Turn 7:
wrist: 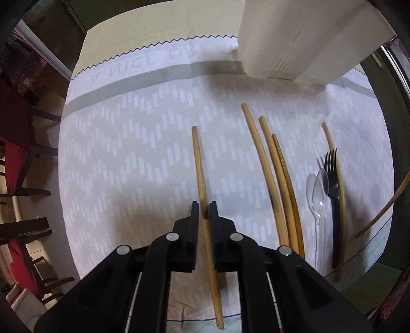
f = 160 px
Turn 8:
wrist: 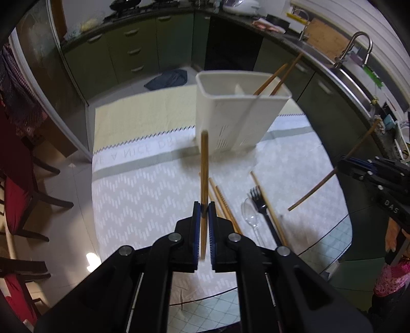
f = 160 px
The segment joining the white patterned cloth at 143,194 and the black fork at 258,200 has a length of 22.2cm.
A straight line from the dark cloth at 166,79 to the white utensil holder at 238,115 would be 160.9cm long.
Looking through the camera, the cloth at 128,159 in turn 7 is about 13.7cm away.
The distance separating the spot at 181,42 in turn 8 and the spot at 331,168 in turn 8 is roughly 172.3cm.
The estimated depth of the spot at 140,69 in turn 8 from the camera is 131.8cm.
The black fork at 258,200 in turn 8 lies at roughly 29.2cm from the camera.
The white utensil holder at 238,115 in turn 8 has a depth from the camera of 22.1cm.
